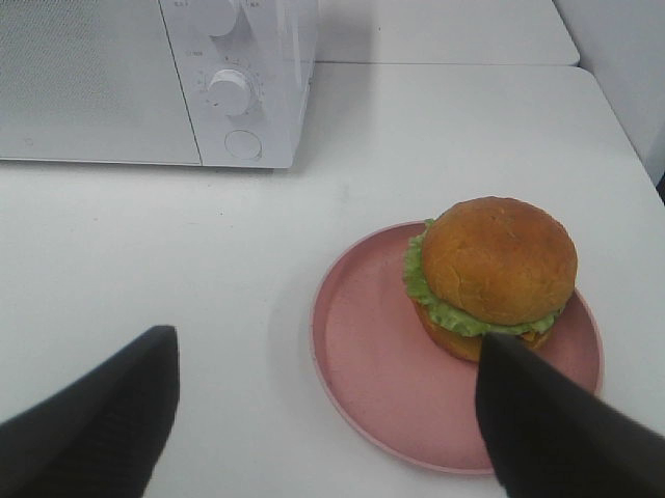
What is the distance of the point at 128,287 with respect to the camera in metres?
0.459

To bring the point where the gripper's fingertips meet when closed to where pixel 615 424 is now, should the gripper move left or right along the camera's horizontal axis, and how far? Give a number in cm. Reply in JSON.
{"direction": "right", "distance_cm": 4.2}

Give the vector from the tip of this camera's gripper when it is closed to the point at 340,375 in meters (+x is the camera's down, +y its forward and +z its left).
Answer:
(0.073, 0.253, -0.005)

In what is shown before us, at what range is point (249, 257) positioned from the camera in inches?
18.51

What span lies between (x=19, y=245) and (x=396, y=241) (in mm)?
363

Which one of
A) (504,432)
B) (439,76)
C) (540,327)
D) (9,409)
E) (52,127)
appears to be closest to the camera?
(504,432)

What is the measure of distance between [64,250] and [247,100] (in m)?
0.229

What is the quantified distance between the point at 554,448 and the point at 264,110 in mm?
414

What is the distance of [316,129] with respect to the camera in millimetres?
589

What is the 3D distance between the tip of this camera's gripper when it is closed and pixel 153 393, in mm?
40

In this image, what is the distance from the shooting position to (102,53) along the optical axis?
429mm

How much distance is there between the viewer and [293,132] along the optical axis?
1.639 ft

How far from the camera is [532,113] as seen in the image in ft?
1.885

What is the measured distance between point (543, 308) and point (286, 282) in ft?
0.712

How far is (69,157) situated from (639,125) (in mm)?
579

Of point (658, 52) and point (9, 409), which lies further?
point (658, 52)

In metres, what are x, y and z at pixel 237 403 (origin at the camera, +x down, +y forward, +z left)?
(0.127, 0.382, 0.070)

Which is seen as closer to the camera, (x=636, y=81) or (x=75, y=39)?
(x=75, y=39)

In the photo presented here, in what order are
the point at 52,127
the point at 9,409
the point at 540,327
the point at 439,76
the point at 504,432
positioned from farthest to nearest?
the point at 439,76
the point at 52,127
the point at 9,409
the point at 540,327
the point at 504,432

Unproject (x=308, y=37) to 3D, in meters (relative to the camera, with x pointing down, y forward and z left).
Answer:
(-0.215, 0.583, 0.028)

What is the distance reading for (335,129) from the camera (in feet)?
1.923

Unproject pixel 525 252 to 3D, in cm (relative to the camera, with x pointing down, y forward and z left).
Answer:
(1.3, 29.7, -10.9)

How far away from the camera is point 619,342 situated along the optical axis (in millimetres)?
382

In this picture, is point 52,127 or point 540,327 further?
point 52,127

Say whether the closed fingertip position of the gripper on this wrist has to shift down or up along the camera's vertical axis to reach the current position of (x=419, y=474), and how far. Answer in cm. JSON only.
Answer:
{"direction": "down", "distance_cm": 12.5}

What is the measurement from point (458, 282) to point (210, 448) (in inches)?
8.17

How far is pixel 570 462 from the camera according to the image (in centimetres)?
8.8
